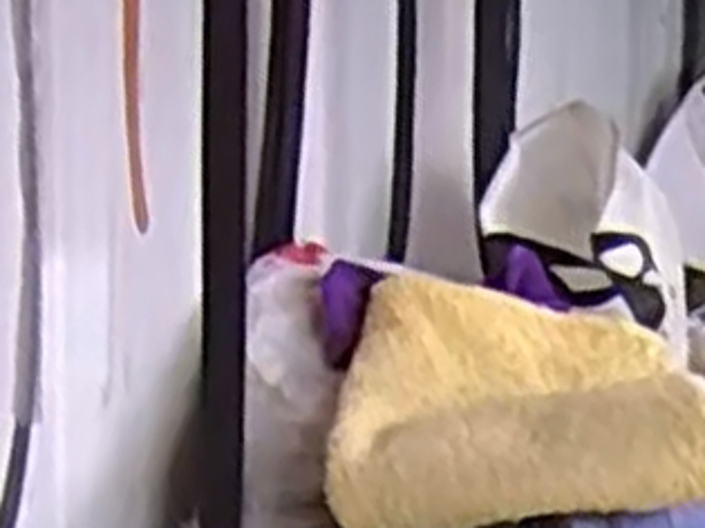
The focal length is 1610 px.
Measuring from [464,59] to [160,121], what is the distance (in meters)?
0.319

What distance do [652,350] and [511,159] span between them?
0.207m

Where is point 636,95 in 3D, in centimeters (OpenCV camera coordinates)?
(29.1, -17.5, 169.8)

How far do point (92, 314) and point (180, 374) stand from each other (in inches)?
4.39

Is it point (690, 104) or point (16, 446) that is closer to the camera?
point (16, 446)

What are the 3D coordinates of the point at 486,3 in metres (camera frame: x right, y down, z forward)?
(0.103, -0.201, 1.256)

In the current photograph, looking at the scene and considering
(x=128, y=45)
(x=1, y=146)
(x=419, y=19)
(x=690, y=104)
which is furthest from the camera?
(x=690, y=104)

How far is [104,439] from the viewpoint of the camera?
1.079 m

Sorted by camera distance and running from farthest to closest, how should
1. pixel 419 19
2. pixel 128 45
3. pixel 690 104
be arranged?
1. pixel 690 104
2. pixel 419 19
3. pixel 128 45

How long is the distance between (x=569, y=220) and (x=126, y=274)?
423 mm

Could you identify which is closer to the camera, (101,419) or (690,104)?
(101,419)

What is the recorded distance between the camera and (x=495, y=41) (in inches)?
51.09

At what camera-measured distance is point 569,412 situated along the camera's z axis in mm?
953

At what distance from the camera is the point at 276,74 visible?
1.117 meters

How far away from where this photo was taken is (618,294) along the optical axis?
1.178m

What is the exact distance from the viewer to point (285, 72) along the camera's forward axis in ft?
3.651

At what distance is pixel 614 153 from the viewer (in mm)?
1256

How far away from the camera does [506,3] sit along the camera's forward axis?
49.94 inches

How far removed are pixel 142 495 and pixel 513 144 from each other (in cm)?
38.9

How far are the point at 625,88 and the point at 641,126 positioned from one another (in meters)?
0.042

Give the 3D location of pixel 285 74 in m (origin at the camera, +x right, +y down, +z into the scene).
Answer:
(-0.046, -0.131, 1.114)

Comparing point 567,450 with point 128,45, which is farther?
point 128,45

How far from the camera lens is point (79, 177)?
977mm
